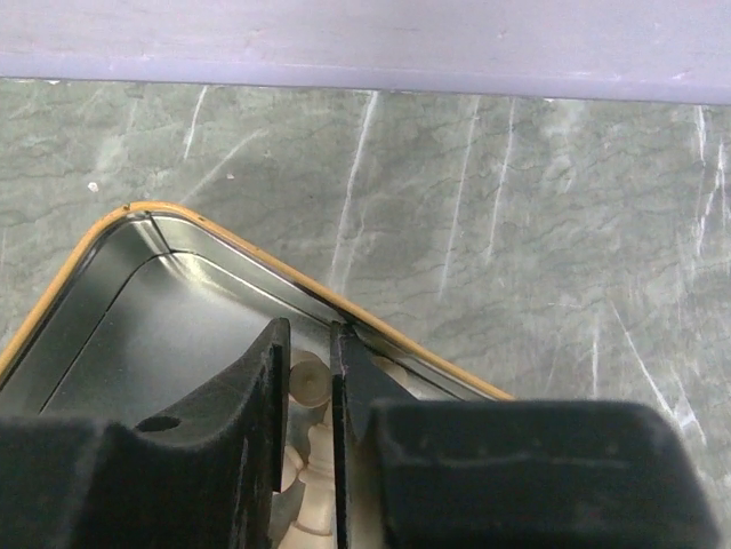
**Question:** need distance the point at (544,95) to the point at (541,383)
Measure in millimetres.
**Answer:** Around 128 millimetres

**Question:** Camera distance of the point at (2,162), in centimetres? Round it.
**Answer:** Around 17 centimetres

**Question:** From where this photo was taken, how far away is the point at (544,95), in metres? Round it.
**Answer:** Around 0.23 metres

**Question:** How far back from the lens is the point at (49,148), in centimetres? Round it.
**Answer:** Around 17 centimetres

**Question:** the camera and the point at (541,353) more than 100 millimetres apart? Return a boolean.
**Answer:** True

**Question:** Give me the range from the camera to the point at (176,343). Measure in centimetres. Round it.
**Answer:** Around 17 centimetres

